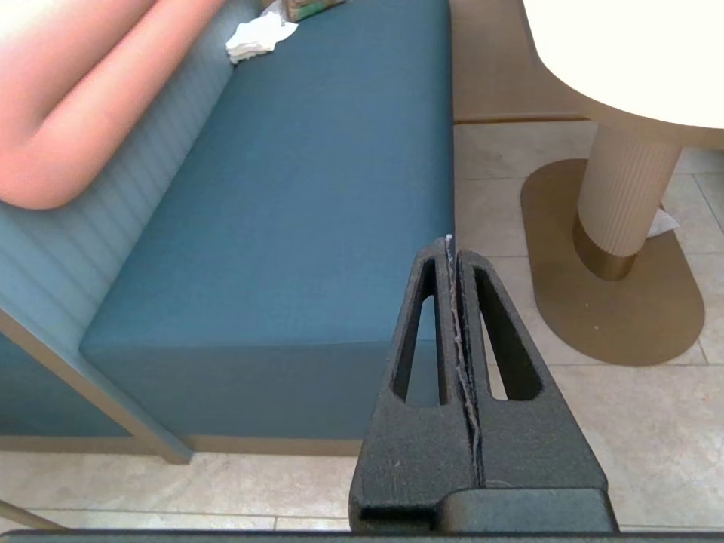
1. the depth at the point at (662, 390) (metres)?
0.940 metres
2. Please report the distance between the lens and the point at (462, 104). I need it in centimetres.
158.4 centimetres
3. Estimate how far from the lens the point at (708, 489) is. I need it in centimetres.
81.4 centimetres
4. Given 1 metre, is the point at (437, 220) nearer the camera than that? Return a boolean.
true
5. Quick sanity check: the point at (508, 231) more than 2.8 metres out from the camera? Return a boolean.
false
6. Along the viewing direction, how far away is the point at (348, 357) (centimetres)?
65.2 centimetres
